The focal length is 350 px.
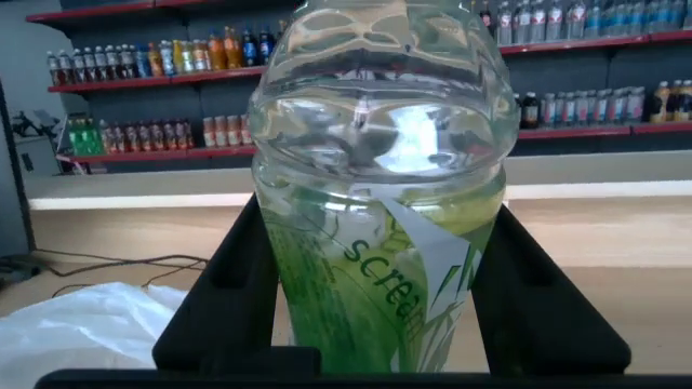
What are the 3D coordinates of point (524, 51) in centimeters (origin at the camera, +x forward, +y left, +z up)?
(191.6, -98.8, 78.7)

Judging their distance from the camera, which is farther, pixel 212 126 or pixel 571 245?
pixel 212 126

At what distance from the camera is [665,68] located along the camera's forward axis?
1.861m

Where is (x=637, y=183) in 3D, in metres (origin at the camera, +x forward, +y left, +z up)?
(0.412, -0.346, 0.013)

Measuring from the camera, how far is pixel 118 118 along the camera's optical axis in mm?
2170

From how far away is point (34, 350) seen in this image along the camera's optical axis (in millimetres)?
313

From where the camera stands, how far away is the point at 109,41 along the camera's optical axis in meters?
1.975

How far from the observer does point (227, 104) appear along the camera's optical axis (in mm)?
2177

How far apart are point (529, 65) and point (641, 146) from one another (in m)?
0.724

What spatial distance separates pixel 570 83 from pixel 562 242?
5.928 ft

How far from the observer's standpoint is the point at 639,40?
1743 millimetres

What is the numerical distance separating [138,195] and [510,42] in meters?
2.104

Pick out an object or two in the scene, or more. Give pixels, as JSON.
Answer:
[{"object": "bottle", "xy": [381, 216]}]

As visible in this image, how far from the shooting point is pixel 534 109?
1.842 m

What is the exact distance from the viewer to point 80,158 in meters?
1.919

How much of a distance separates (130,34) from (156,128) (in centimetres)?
54.7

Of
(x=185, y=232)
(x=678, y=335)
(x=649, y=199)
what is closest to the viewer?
(x=678, y=335)

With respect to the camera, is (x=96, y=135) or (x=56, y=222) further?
(x=96, y=135)
